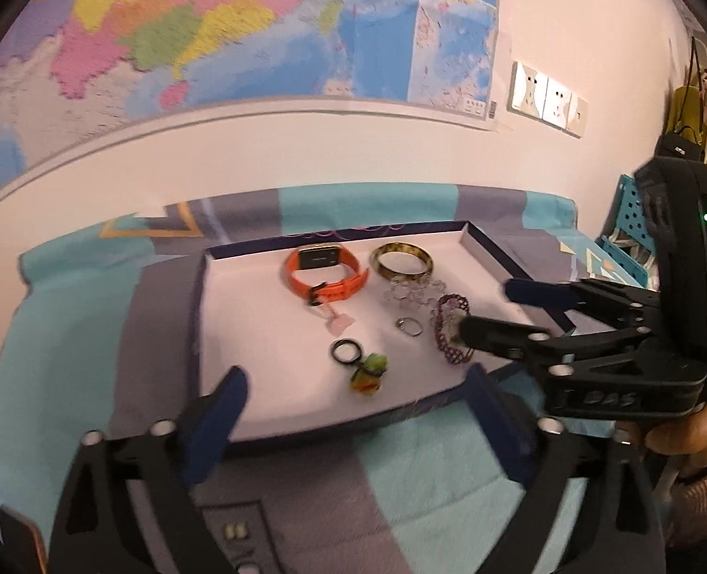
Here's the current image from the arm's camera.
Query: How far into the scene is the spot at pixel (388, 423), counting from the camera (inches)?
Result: ~6.2 in.
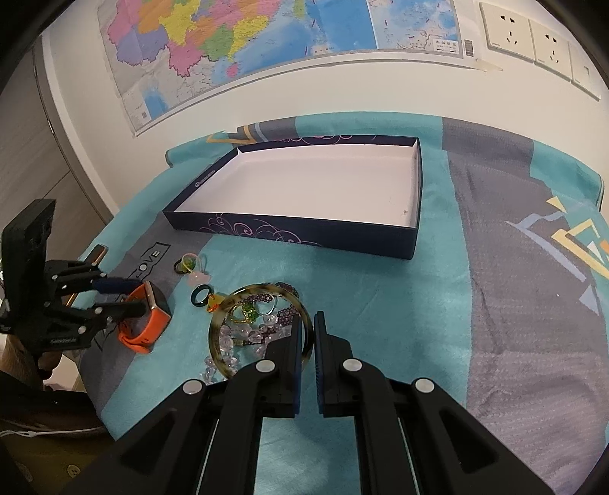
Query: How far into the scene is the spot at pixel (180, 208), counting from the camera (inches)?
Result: ~11.3 in.
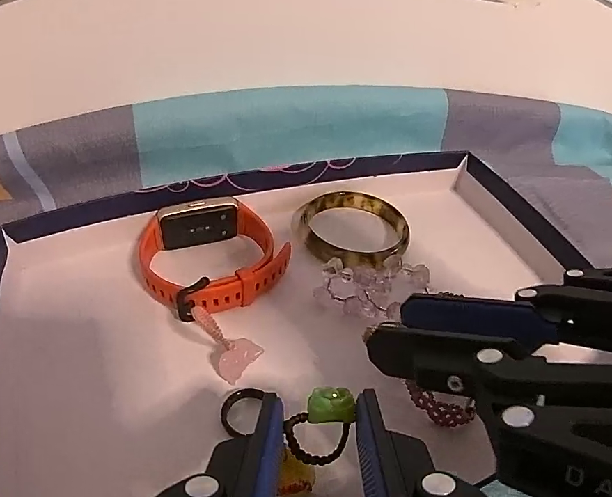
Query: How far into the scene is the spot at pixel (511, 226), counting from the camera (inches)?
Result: ~9.9 in.
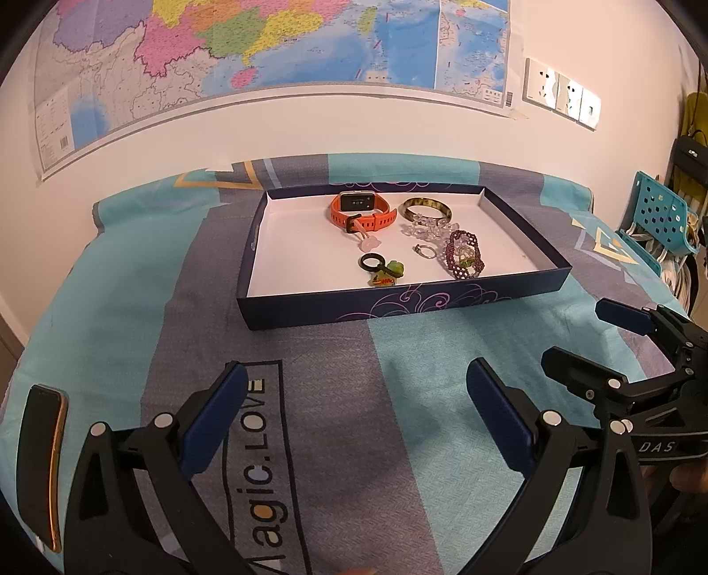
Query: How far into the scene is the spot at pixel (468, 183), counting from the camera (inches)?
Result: ~16.2 in.
